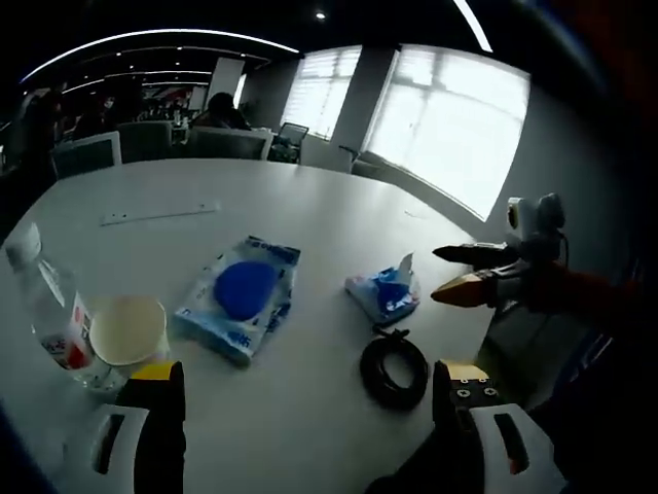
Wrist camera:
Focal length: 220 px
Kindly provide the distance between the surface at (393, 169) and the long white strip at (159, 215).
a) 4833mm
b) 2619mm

b) 2619mm

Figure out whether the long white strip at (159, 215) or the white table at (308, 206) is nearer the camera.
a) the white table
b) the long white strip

b) the long white strip

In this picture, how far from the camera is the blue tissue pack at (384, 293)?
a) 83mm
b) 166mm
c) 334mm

c) 334mm

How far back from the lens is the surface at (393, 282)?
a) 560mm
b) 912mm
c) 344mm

c) 344mm

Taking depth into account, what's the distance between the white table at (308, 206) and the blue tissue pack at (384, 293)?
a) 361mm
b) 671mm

a) 361mm

